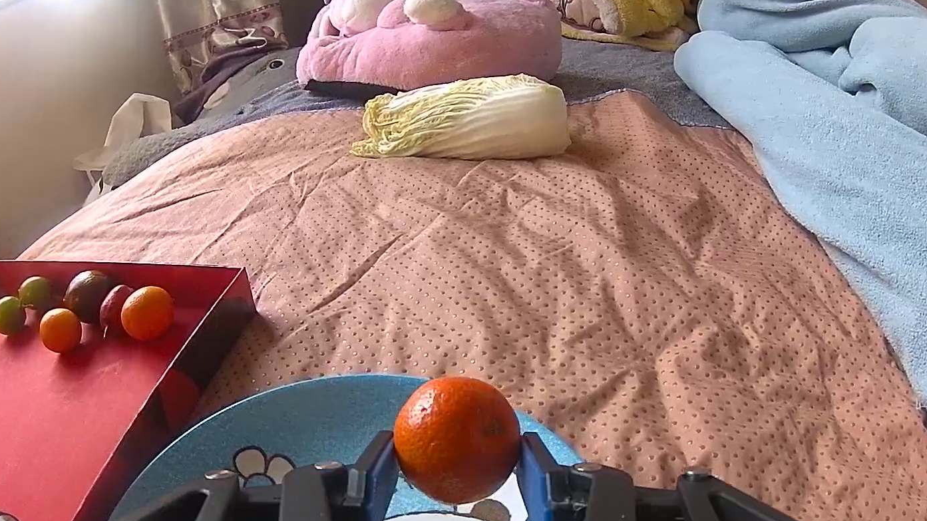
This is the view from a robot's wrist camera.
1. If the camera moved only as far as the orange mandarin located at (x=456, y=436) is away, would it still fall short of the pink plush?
Yes
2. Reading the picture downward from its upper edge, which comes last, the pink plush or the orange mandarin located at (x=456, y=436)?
The orange mandarin
